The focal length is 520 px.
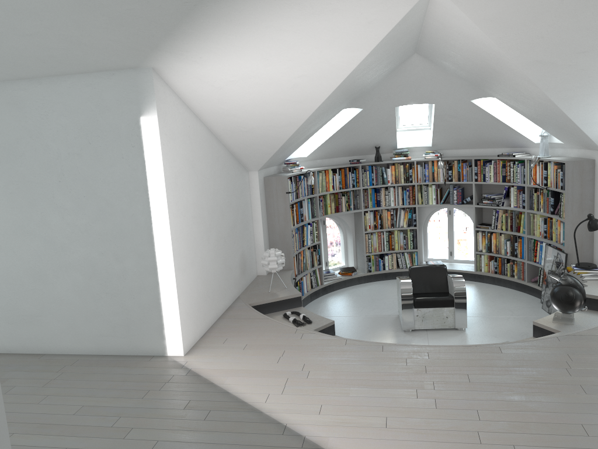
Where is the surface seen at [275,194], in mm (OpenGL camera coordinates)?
(-337, 199, -7385)

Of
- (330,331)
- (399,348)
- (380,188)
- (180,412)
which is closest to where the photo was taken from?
(180,412)

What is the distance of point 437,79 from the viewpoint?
7.06 metres

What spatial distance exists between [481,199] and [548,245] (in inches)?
56.3

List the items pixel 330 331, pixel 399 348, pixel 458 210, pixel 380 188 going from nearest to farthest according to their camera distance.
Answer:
pixel 399 348 < pixel 330 331 < pixel 380 188 < pixel 458 210

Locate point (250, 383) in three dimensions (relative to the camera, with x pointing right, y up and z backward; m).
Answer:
(-0.40, -1.41, -4.20)

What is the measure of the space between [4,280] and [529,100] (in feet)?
18.7

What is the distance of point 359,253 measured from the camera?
29.6 ft

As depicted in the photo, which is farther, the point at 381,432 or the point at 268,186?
the point at 268,186

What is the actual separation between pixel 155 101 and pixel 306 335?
261 centimetres

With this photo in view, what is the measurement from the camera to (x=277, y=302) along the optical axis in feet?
20.7

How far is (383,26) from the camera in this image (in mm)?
3812

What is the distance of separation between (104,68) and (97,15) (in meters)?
0.77

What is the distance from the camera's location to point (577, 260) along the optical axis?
6773 mm

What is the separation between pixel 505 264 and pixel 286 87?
5227 mm

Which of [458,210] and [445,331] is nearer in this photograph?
[445,331]

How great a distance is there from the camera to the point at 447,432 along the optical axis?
3.35 meters

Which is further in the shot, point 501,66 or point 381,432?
point 501,66

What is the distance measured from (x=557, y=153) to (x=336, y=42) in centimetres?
482

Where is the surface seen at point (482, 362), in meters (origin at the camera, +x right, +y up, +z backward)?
(1.51, -1.27, -4.27)

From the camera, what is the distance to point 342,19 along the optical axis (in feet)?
12.3

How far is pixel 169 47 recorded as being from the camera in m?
4.11

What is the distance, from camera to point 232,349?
489cm
